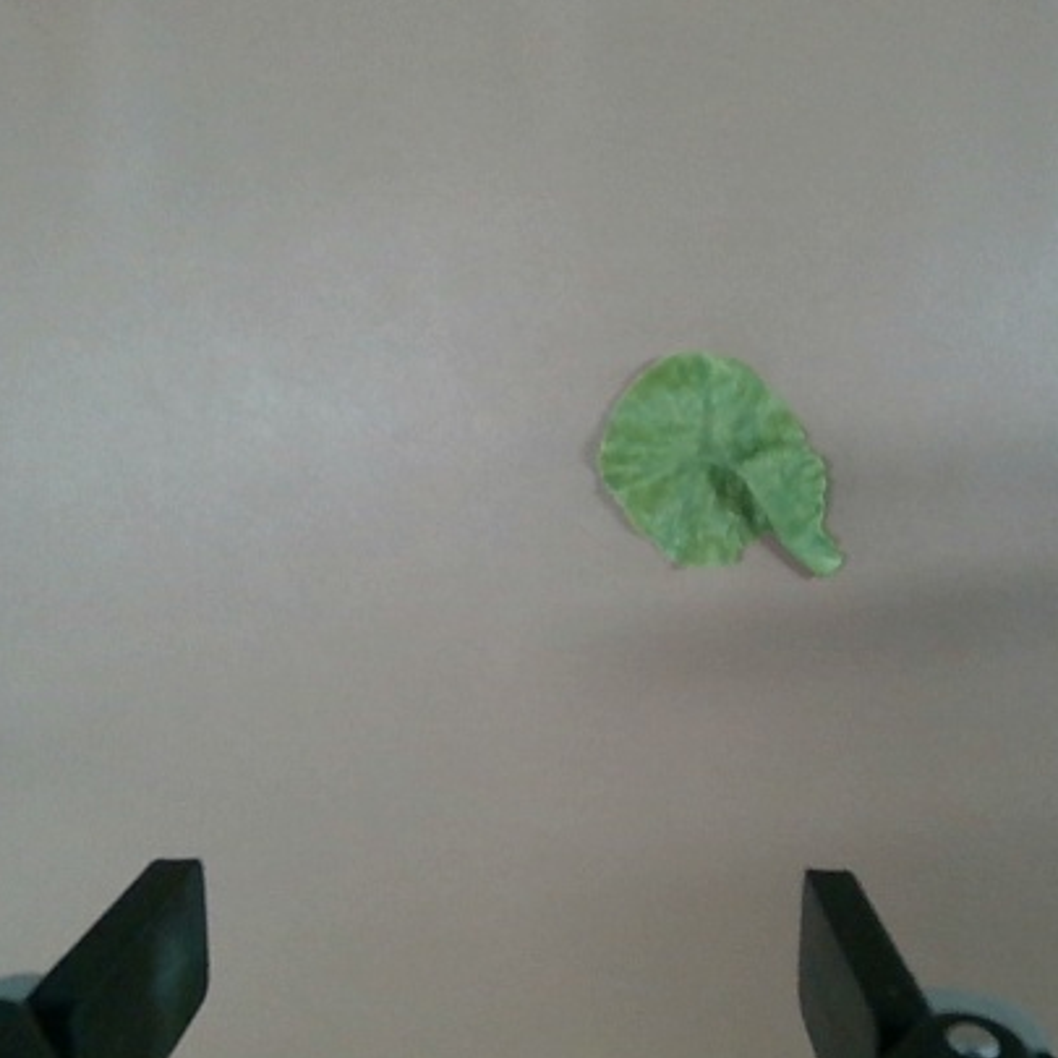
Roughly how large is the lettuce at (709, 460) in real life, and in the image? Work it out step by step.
Physical span ≈ 12.2 cm
Edges: (596, 452), (823, 469)
Span in the image = √((823 − 596)² + (469 − 452)²) = 228 px
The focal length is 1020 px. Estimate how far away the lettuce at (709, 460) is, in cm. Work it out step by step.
Depth = focal length × physical span ÷ span in the image = 1020 × 12.2 ÷ 228 = 54.6 cm
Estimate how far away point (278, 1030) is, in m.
0.589
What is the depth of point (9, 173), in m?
0.549
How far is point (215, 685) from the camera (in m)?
0.572
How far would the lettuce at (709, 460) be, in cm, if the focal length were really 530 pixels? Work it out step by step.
Depth = focal length × physical span ÷ span in the image = 530 × 12.2 ÷ 228 = 28.4 cm
